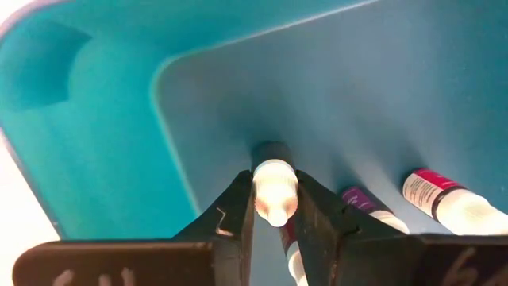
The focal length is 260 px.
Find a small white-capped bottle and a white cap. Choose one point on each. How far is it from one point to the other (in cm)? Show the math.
Small white-capped bottle: at (288, 237), depth ≈ 11.3 cm
White cap: at (275, 181), depth ≈ 9.0 cm
Difference across the image ≈ 2.9 cm
Depth difference = 11.3 - 9.0 = 2.3 cm
Distance = sqrt(difference across the image^2 + depth difference^2) = sqrt(2.9^2 + 2.3^2) = 3.7 cm
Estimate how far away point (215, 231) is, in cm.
6.1
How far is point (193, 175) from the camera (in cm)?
12.4
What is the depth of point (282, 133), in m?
0.121
